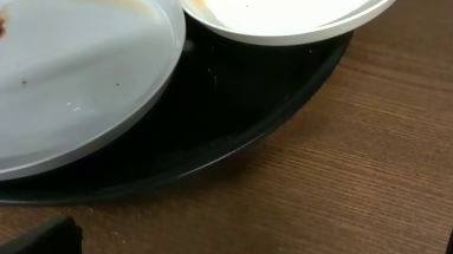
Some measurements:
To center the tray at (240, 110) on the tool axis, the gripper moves 0.5 inches to the left and 1.3 inches down.
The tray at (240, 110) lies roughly 5.5 inches from the fingertips.
